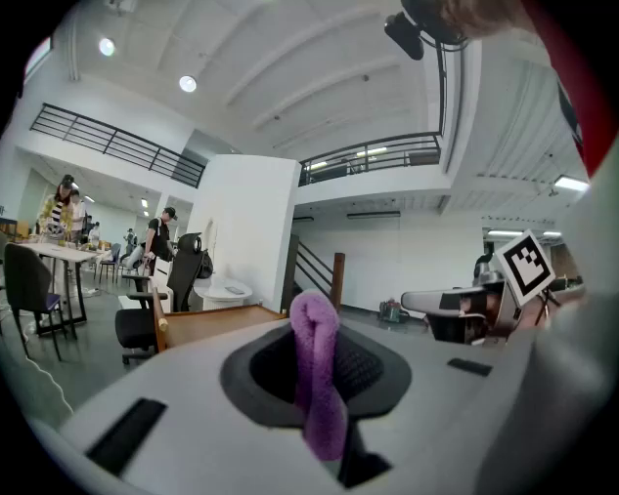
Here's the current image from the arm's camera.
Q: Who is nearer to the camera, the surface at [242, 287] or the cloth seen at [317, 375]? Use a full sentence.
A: In the comparison between the surface at [242, 287] and the cloth seen at [317, 375], the closer to the camera is the cloth seen at [317, 375].
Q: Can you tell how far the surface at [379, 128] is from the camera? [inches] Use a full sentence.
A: From the lens, the surface at [379, 128] is about 126.2 in away.
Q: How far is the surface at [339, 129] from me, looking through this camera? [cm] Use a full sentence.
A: Along the camera's viewing axis, the surface at [339, 129] is 384.0 cm out.
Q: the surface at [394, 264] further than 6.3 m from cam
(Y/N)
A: N
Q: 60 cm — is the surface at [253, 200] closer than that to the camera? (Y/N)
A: N
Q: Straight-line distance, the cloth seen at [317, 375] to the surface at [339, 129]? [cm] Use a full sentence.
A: The distance separating the cloth seen at [317, 375] and the surface at [339, 129] is roughly 544.3 cm.
